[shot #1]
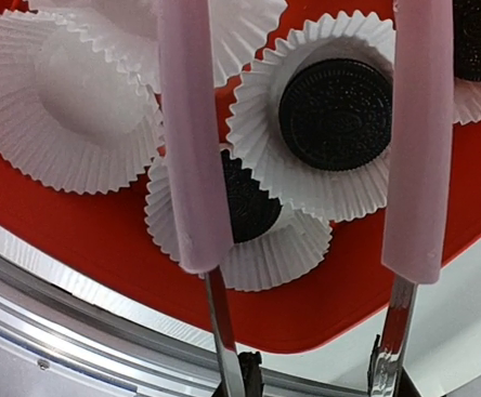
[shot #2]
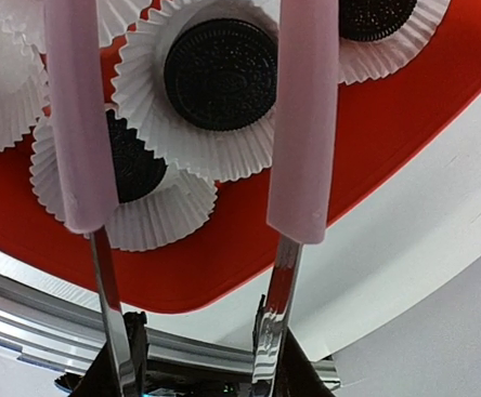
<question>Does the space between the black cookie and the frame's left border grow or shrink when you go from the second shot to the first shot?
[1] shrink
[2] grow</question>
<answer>2</answer>
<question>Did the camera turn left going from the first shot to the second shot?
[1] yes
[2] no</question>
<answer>2</answer>
